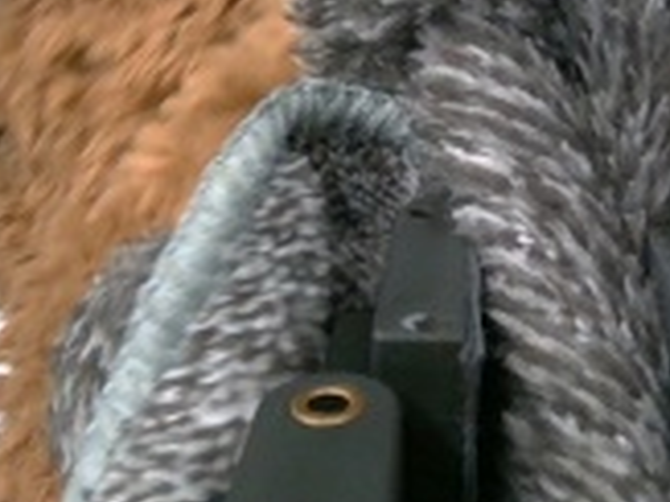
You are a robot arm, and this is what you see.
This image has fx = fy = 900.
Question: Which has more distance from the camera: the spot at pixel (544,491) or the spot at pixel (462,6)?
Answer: The spot at pixel (462,6)

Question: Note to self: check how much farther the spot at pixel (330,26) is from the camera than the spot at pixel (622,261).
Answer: 0.03 m

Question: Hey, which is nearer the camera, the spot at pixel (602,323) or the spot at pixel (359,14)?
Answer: The spot at pixel (602,323)

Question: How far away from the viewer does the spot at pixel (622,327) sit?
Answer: 0.08 m

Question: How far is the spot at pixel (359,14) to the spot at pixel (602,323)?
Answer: 0.05 m

